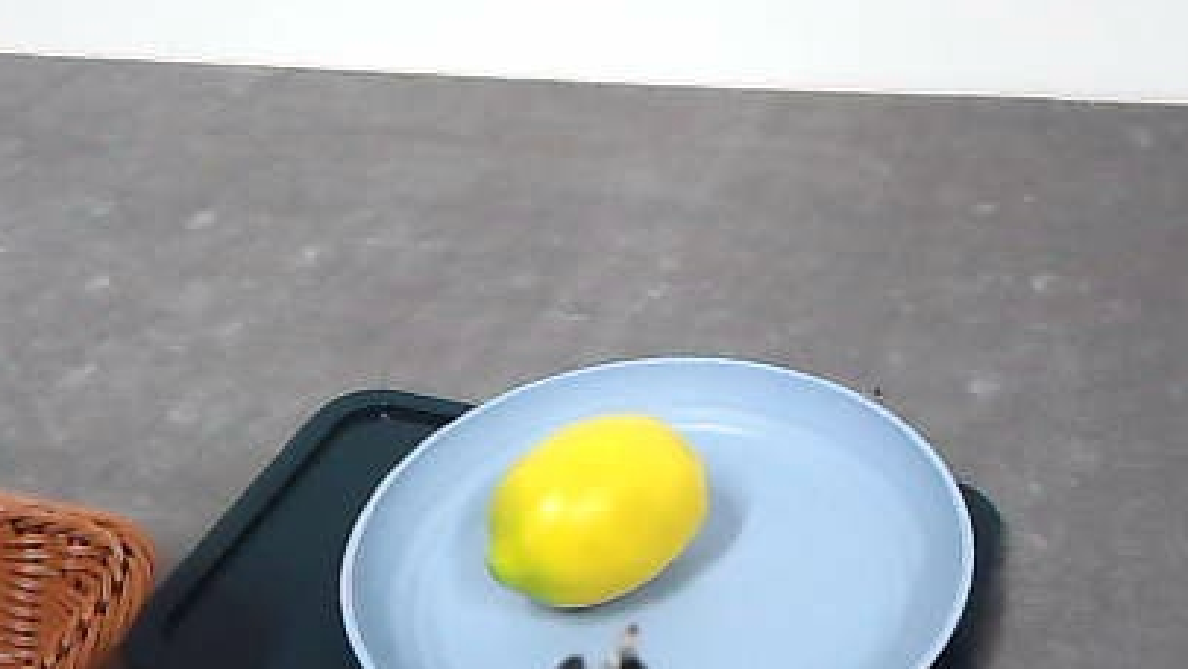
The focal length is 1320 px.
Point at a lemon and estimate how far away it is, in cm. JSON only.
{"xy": [599, 512], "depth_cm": 39.8}
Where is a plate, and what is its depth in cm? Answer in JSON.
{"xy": [828, 588], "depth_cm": 42.3}
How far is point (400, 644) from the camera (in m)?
0.415
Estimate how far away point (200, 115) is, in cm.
81.0
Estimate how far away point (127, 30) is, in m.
0.882
